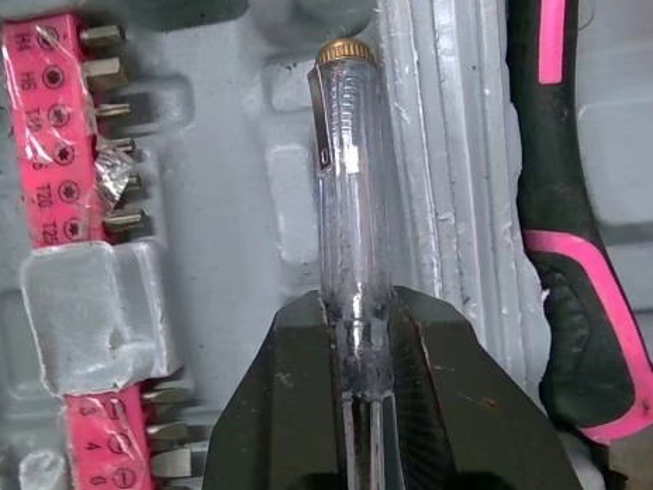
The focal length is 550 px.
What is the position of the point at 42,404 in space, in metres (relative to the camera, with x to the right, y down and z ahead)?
(-0.067, 0.038, 0.127)

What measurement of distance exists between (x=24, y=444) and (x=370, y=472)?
8.3 centimetres

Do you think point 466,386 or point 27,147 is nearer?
point 466,386

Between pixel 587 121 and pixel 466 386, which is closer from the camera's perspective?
pixel 466 386

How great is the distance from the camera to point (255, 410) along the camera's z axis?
69 millimetres

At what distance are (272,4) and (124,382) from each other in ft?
0.272

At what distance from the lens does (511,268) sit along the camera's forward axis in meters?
0.109

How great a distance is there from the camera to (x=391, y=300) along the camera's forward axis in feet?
0.330

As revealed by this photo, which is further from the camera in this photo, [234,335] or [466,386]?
[234,335]

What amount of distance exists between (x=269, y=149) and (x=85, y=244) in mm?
43

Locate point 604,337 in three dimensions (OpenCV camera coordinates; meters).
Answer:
(0.054, 0.018, 0.107)

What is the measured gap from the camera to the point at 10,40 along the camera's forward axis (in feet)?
0.365

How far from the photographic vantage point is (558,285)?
10.9 cm

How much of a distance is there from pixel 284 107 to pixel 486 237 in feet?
0.160

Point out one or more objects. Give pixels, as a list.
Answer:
- clear-handled tester screwdriver (342, 178)

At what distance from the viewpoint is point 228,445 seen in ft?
0.210

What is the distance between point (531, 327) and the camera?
11.1 cm

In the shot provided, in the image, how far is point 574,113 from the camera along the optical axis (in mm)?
108
